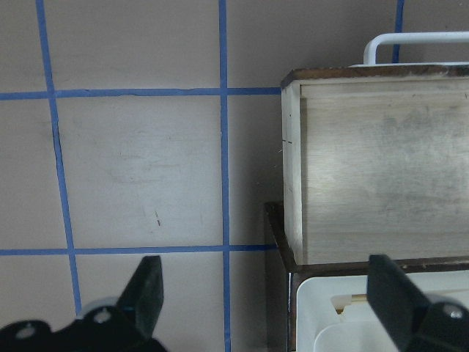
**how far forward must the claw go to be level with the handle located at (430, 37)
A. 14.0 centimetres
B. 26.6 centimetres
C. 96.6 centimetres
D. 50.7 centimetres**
B

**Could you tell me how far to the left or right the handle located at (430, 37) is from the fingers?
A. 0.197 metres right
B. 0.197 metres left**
A

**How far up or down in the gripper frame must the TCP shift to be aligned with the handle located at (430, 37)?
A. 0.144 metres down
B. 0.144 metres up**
B

